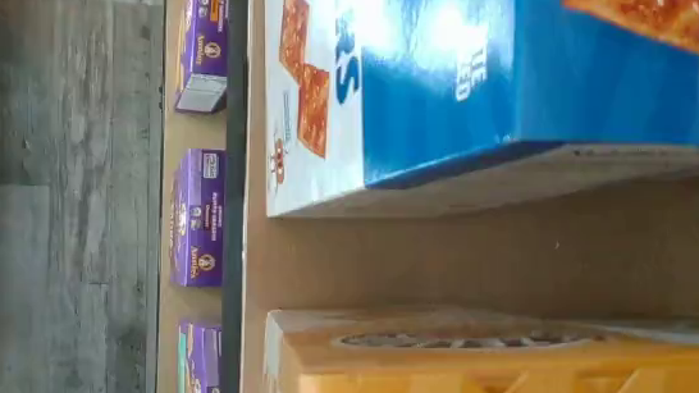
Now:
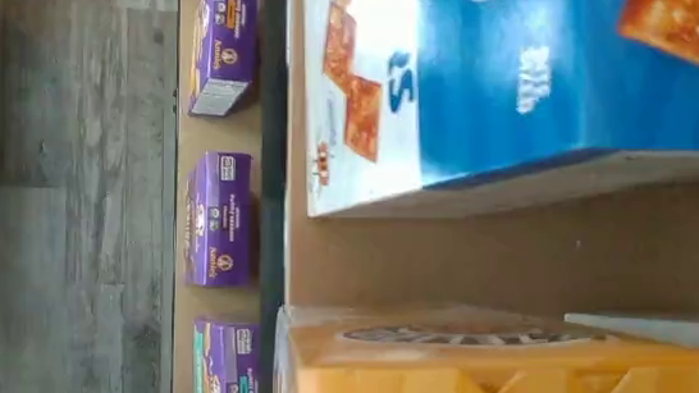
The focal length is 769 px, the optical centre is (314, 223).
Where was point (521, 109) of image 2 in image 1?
[458, 96]
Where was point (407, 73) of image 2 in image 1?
[353, 60]
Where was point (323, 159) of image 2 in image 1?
[279, 155]
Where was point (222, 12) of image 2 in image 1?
[205, 5]
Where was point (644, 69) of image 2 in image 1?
[593, 48]
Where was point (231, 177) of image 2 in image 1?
[213, 175]
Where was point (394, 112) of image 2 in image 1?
[341, 103]
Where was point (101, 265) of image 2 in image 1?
[85, 264]
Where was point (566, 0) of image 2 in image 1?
out of view
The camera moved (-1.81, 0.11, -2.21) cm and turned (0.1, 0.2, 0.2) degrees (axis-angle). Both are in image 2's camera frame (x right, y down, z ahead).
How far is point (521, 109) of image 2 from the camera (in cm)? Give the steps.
In image 1: (458, 96)
Lens distortion: small
Corrected for the turn = (458, 96) rotated by (-0.1, -0.2, -0.2) degrees = (455, 97)
Shift in x = 455 - 521 = -66 px
Pixels from centre = 455 - 314 = 141 px
Depth = (focal length * move right - pixels from centre * move ahead) / shift = (769 * (-1.81) - 141 * (-2.21)) / (-66) = (-1391.89 - (-311.61)) / (-66) = -1080.28 / (-66) = 16.4 cm
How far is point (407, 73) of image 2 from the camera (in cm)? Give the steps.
In image 1: (353, 60)
Lens distortion: small
Corrected for the turn = (353, 60) rotated by (-0.1, -0.2, -0.2) degrees = (350, 61)
Shift in x = 350 - 407 = -57 px
Pixels from centre = 350 - 314 = 36 px
Depth = (focal length * move right - pixels from centre * move ahead) / shift = (769 * (-1.81) - 36 * (-2.21)) / (-57) = (-1391.89 - (-79.56)) / (-57) = -1312.33 / (-57) = 23.0 cm
